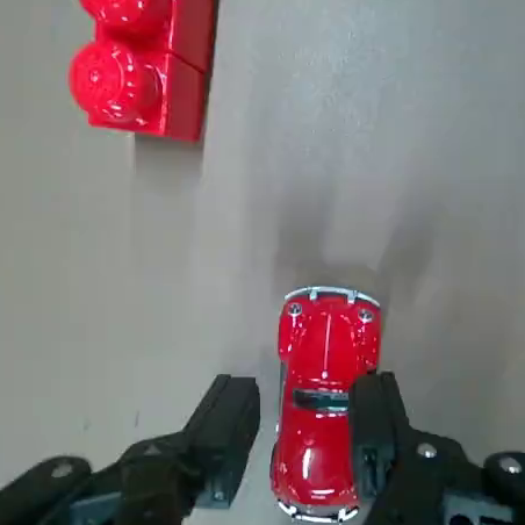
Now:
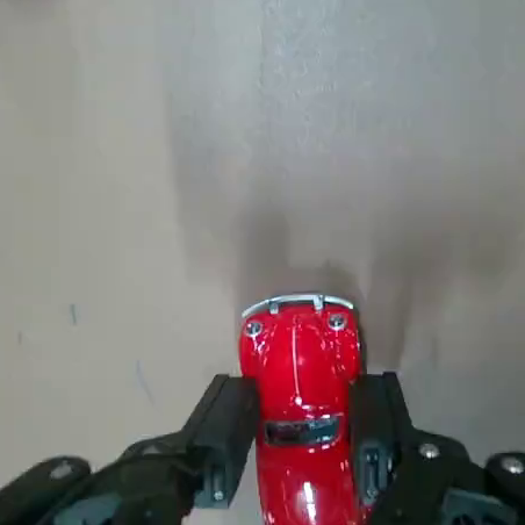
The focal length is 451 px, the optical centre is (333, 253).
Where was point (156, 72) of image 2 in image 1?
[255, 263]
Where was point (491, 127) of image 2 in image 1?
[498, 364]
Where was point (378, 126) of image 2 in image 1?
[415, 343]
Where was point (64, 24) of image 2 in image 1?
[192, 210]
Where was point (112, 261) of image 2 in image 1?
[182, 389]
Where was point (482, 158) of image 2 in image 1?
[486, 384]
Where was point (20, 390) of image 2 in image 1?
hidden
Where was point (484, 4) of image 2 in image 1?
[514, 279]
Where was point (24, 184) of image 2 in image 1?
[127, 315]
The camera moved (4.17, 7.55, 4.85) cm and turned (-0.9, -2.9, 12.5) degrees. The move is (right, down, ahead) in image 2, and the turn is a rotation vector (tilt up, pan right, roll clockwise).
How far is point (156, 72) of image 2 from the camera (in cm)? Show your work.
Match in image 1: (255, 263)
Lens distortion: small
Without the rotation = (255, 263) rotated by (0.9, 2.9, -12.5) degrees = (281, 270)
Shift in y = 270 - 72 = 198 px
Pixels from centre = 270 - 253 = 17 px
Depth = (focal length * move down - pixels from centre * move ahead) / shift = (451 * 7.55 - 17 * 4.85) / 198 = (3405.05 - 82.45) / 198 = 3322.6 / 198 = 16.8 cm
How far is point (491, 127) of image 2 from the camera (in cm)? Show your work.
Match in image 1: (498, 364)
Lens distortion: small
Without the rotation = (498, 364) rotated by (0.9, 2.9, -12.5) degrees = (544, 317)
Shift in y = 317 - 127 = 190 px
Pixels from centre = 317 - 253 = 64 px
Depth = (focal length * move down - pixels from centre * move ahead) / shift = (451 * 7.55 - 64 * 4.85) / 190 = (3405.05 - 310.4) / 190 = 3094.65 / 190 = 16.3 cm
